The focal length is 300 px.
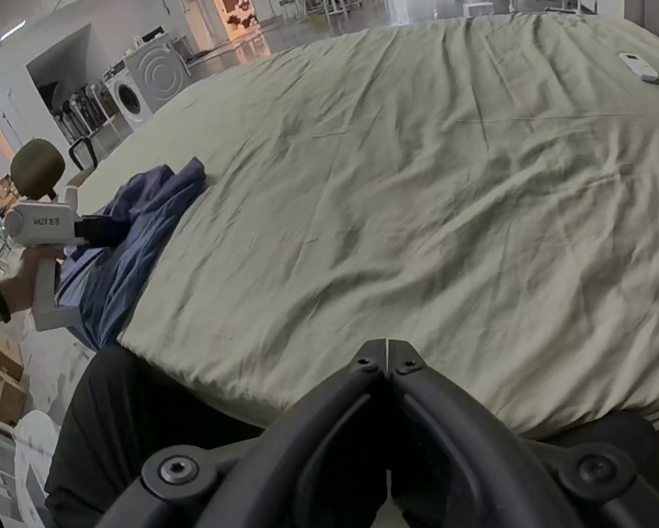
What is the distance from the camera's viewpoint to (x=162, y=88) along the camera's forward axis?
2246mm

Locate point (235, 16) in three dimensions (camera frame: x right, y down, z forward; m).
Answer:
(-2.658, -5.792, 5.612)

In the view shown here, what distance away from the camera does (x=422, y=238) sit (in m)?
0.270

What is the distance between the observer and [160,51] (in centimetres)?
208.0

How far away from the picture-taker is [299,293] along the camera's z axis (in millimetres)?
283

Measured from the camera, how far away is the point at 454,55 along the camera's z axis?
503 millimetres

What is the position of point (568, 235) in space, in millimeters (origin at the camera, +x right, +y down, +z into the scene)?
(210, -18, 212)

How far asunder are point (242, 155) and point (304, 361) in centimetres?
38.6

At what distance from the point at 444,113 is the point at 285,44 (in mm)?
4361

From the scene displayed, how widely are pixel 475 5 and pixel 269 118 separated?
3.083 meters

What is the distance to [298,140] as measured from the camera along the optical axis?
1.507 feet

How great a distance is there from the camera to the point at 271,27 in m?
5.272

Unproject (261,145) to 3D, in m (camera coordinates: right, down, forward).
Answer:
(-0.123, -0.197, 0.492)

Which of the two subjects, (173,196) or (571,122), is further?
(173,196)

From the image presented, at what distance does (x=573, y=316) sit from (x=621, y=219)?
0.408ft

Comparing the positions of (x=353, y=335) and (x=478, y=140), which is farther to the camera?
(x=478, y=140)

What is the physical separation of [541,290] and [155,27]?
8875 millimetres

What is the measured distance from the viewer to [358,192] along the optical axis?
33.7 centimetres

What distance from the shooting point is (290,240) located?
1.081 feet

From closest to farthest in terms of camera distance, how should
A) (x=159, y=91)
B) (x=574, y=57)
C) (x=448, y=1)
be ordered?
(x=574, y=57) → (x=159, y=91) → (x=448, y=1)

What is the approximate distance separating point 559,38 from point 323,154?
67.4cm

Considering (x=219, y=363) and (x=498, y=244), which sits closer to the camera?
(x=498, y=244)

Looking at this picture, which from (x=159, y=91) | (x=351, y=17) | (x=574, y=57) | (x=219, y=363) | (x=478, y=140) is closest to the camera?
(x=219, y=363)
